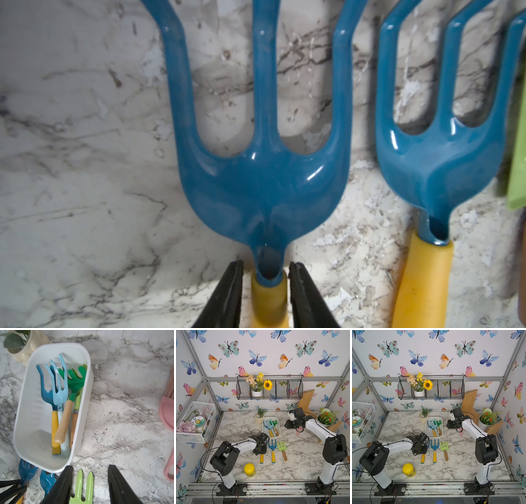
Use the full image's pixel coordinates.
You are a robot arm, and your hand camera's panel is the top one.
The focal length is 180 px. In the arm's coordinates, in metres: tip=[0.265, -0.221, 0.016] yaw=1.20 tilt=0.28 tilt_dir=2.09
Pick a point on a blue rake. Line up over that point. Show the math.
Blue rake: at (261, 181)
Spot straight below the gripper: (266, 271)
Offset right in the picture ~ -0.002 m
Offset up in the picture ~ 0.047 m
Picture right, in the arm's axes = (cos(yaw), sin(yaw)) = (cos(1.20), sin(1.20)) = (0.362, 0.932)
Picture up, in the arm's axes = (-sin(yaw), cos(yaw)) = (-0.932, 0.362)
Move = offset right * picture right + offset up * picture up = -0.002 * (0.362, 0.932) + 0.047 * (-0.932, 0.362) = (-0.045, 0.015) m
Goal = tip + move = (0.265, -0.221) + (-0.045, 0.015) = (0.220, -0.206) m
Distance to move = sqrt((-0.045)**2 + 0.015**2) = 0.047 m
Already lined up (within 0.02 m)? 0.047 >= 0.02, so no
